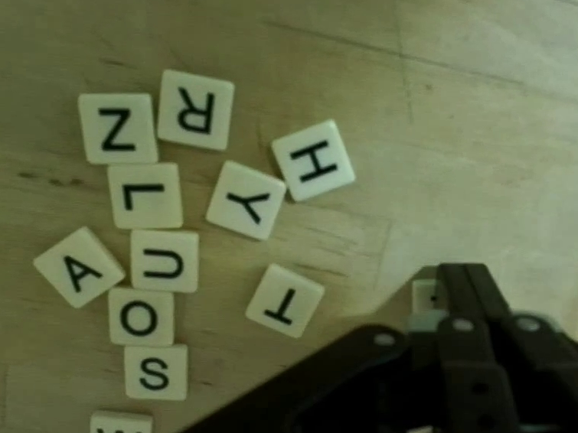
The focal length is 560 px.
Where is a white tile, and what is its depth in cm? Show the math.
Pixel: (80, 268)
Endpoints: (60, 241), (98, 295)
Size in pixels = √((98 - 60)² + (295 - 241)²) = 66 px
Real size ≈ 1.9 cm
Distance = focal length × real size / size in pixels = 560 × 1.9 / 66 = 16.1 cm
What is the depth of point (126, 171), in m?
0.155
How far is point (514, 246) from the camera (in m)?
0.173
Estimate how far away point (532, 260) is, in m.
0.175
